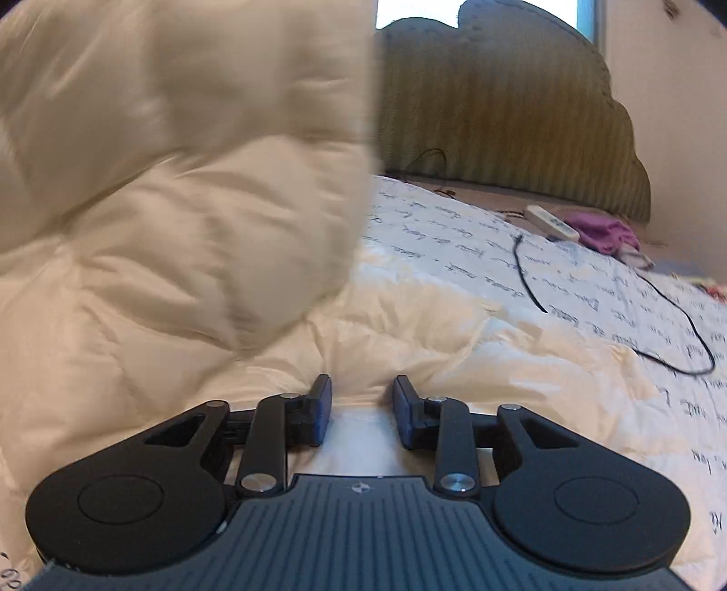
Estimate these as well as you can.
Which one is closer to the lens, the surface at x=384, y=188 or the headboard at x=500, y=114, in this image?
The surface at x=384, y=188, by the look of it.
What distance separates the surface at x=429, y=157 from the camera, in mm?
About 999 mm.
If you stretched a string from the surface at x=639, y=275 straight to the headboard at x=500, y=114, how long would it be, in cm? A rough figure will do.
Just about 78 cm.
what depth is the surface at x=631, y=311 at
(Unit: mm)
Roughly 341 mm.
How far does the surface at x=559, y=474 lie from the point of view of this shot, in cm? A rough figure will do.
The surface at x=559, y=474 sits about 5 cm away.
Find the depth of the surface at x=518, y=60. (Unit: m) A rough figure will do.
It's 0.85 m away.
